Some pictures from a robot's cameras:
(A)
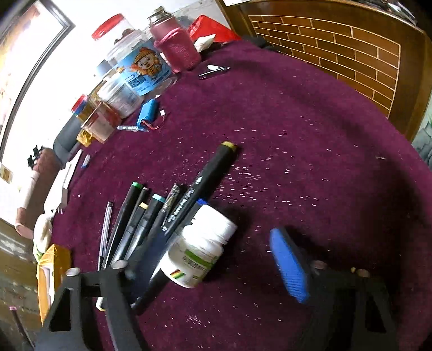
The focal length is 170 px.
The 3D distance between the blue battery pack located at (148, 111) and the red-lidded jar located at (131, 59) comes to 12.7 cm.
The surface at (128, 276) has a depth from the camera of 6.2 cm.
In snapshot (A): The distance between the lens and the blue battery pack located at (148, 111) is 28.8 cm.
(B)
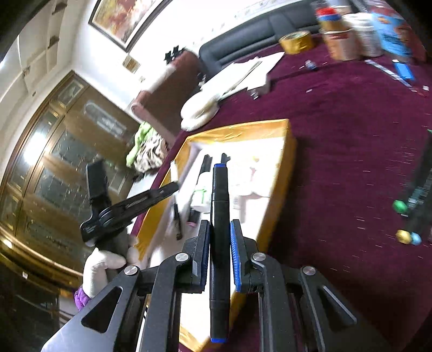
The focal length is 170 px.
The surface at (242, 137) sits 27.3 cm from the camera.
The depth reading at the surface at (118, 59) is 164.3 cm.
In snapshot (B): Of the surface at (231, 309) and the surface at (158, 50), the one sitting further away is the surface at (158, 50).
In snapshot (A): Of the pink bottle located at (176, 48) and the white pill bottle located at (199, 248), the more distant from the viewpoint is the pink bottle.
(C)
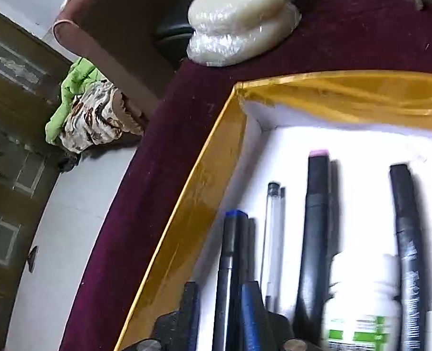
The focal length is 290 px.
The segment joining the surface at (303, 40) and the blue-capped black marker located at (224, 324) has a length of 23.5 cm.
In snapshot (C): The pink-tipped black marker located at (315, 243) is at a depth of 13.3 cm.
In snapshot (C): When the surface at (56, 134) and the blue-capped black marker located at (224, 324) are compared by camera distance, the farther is the surface at (56, 134).
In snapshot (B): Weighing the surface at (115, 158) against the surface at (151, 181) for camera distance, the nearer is the surface at (151, 181).
